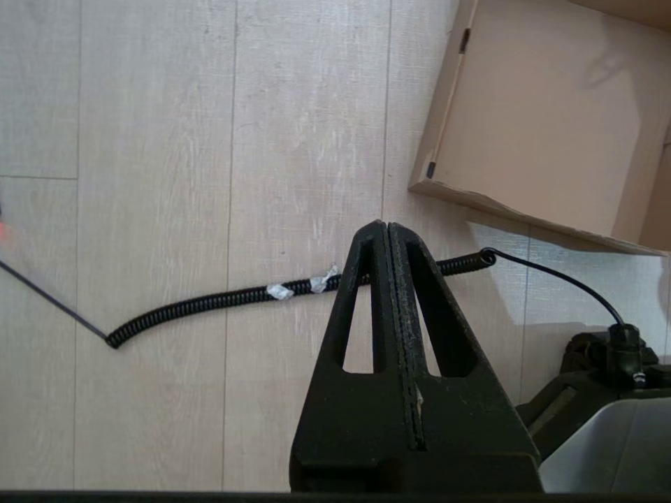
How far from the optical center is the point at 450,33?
0.61m

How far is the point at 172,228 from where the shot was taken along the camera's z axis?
61.4cm

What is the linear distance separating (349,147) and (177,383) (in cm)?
39.8

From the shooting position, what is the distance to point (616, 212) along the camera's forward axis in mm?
612

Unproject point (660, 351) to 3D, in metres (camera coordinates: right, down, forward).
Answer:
(0.454, 0.139, 0.615)

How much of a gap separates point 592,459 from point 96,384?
1.946 feet

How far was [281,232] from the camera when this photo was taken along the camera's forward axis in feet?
2.02

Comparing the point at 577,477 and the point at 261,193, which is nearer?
the point at 577,477

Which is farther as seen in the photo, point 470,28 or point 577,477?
point 470,28

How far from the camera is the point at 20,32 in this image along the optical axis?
23.69 inches

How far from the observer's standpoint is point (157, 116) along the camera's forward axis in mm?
609

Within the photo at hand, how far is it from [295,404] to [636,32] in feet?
2.26

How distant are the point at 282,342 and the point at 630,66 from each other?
0.61 m

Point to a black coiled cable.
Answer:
(235, 298)

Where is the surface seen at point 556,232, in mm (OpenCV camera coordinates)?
(302, -26, 614)

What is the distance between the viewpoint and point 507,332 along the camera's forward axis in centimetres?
61.7

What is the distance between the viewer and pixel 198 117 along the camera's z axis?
2.000 feet

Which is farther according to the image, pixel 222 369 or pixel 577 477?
pixel 222 369
